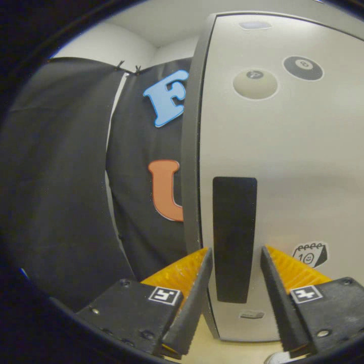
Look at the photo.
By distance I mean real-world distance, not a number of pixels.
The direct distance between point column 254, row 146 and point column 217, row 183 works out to 5 centimeters.
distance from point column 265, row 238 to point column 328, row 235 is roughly 7 centimeters
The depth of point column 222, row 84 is 14 centimeters.
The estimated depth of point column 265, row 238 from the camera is 13 centimeters.
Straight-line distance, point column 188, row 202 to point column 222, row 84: 14 centimeters.
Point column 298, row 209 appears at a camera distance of 12 centimeters.
